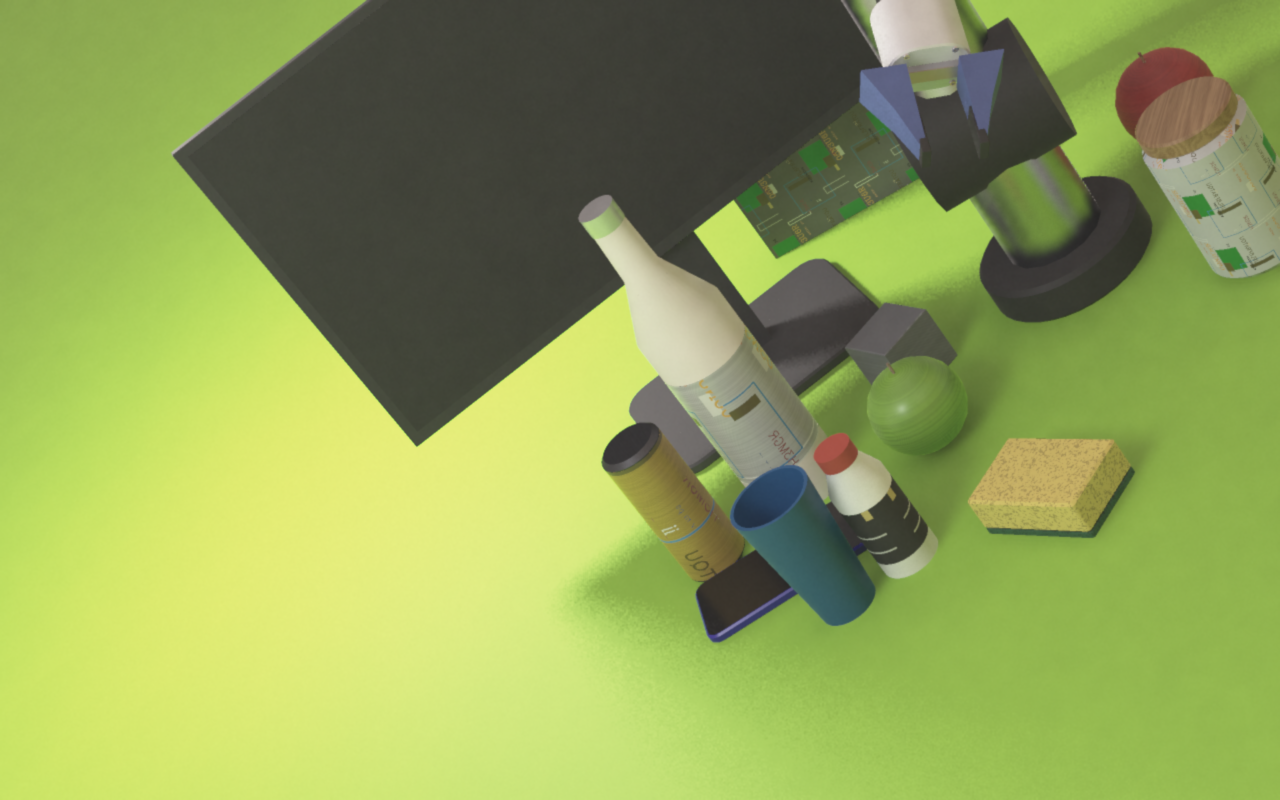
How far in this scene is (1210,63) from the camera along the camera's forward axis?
2434 millimetres

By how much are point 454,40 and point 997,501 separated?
58.0 centimetres

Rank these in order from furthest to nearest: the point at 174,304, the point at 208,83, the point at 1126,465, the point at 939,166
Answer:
the point at 208,83, the point at 174,304, the point at 939,166, the point at 1126,465

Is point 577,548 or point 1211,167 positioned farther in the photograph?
point 577,548

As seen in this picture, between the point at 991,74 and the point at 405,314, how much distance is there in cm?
60.9

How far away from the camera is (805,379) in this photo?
241.4 cm

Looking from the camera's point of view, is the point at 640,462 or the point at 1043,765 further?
the point at 640,462

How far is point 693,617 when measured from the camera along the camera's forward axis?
89.18 inches

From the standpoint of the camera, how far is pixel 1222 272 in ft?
7.149

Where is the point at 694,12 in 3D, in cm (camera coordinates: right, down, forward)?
(4.4, -31.3, 235.2)

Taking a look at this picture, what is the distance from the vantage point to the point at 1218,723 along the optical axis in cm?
183.5

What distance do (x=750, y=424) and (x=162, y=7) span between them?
7.318 ft

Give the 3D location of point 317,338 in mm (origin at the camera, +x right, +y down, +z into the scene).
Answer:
(-340, -65, 3062)

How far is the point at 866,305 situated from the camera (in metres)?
2.444

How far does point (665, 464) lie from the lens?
223.2 cm

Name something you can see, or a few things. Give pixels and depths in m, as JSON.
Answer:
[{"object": "sponge", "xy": [1051, 487], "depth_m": 2.060}, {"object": "cup", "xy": [803, 543], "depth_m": 2.095}]

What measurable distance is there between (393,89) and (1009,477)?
58.8cm

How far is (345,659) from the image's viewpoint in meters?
2.529
